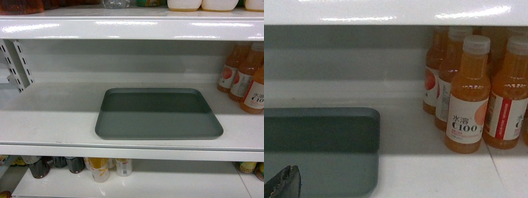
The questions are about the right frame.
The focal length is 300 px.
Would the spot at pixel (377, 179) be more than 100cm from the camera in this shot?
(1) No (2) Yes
1
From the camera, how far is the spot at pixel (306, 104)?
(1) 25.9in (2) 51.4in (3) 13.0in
1
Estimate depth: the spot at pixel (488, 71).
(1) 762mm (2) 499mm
2
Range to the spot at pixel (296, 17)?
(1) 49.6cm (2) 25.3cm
2
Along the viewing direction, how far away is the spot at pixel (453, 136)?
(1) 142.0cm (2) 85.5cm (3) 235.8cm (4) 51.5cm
4
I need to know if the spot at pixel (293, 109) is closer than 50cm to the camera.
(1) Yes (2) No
2
